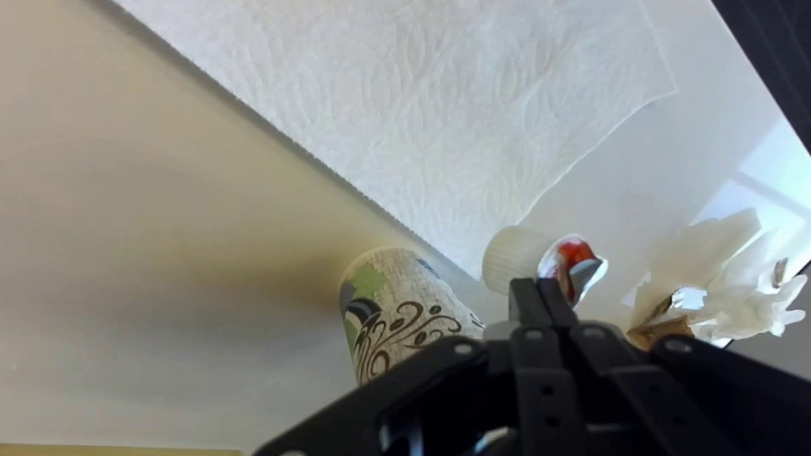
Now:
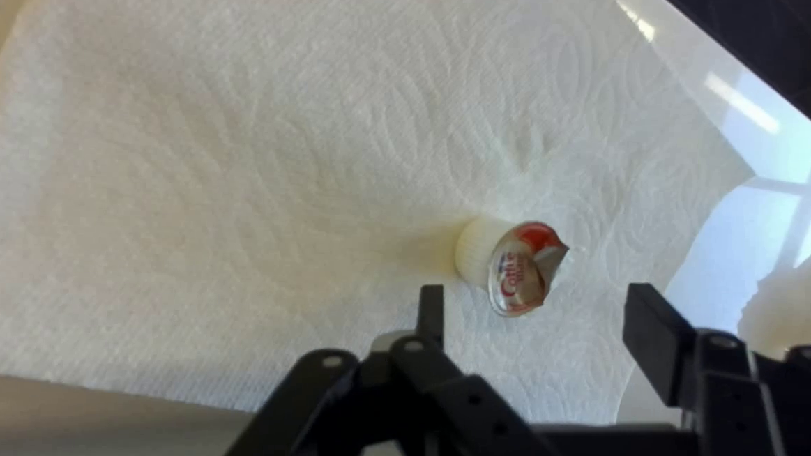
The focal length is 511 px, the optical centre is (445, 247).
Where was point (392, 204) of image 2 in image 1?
out of view
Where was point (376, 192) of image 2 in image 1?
out of view
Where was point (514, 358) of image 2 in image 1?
[422, 153]
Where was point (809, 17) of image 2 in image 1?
out of view
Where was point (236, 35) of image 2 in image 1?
out of view
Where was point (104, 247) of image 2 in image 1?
out of view
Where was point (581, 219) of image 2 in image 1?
[510, 61]
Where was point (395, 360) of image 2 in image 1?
on the gripper
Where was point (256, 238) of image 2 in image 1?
out of view
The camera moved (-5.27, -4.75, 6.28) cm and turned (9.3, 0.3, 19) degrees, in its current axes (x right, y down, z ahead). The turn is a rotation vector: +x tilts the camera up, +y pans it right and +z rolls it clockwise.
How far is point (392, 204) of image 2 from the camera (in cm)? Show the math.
Match in image 1: out of view, so can't triangulate
Depth ≈ 16.7 cm
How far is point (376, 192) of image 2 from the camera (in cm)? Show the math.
Match in image 1: out of view, so can't triangulate
Depth ≈ 16.3 cm
